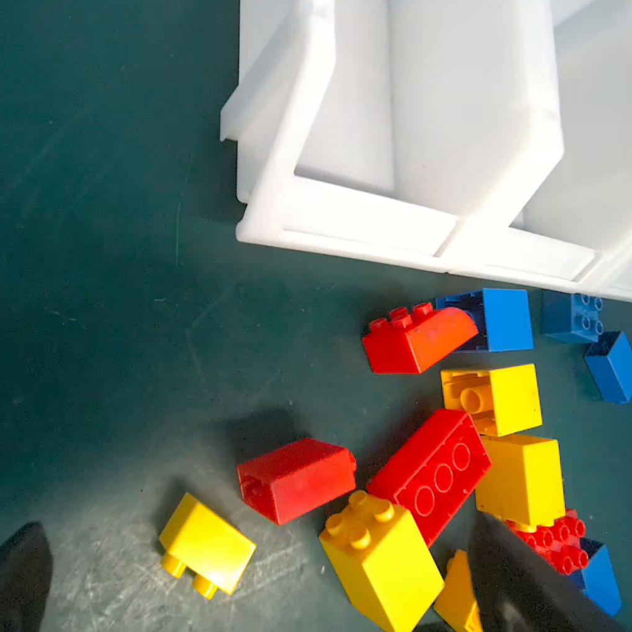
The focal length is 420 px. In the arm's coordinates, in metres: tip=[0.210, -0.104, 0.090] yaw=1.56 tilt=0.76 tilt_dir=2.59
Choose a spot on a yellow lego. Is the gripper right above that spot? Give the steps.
Yellow lego: at (202, 542)
Going straight down, the gripper lands at: (161, 449)
Gap right in the picture ~ 0.012 m
Gap up in the picture ~ -0.029 m
Picture right, in the arm's axes = (cos(yaw), sin(yaw)) = (cos(1.56), sin(1.56)) = (0.011, 1.000)
Picture up, in the arm's axes = (-sin(yaw), cos(yaw)) = (-1.000, 0.011)
Move = gap right * picture right + gap up * picture up = 0.012 * (0.011, 1.000) + (-0.029) * (-1.000, 0.011) = (0.029, 0.012) m
Target = tip + move = (0.210, -0.104) + (0.029, 0.012) = (0.239, -0.092) m
Distance to move = sqrt(0.029**2 + 0.012**2) = 0.031 m
Lined up (within 0.02 m)? 0.031 >= 0.02, so no
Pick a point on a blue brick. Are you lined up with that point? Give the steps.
Blue brick: at (614, 365)
Going straight down, the gripper lands at: (161, 449)
Gap right in the picture ~ 0.321 m
Gap up in the picture ~ 0.027 m
Picture right, in the arm's axes = (cos(yaw), sin(yaw)) = (cos(1.56), sin(1.56)) = (0.011, 1.000)
Picture up, in the arm's axes = (-sin(yaw), cos(yaw)) = (-1.000, 0.011)
Move = gap right * picture right + gap up * picture up = 0.321 * (0.011, 1.000) + 0.027 * (-1.000, 0.011) = (-0.023, 0.321) m
Target = tip + move = (0.210, -0.104) + (-0.023, 0.321) = (0.187, 0.217) m
Distance to move = sqrt((-0.023)**2 + 0.321**2) = 0.322 m
Lined up (within 0.02 m)? 0.322 >= 0.02, so no
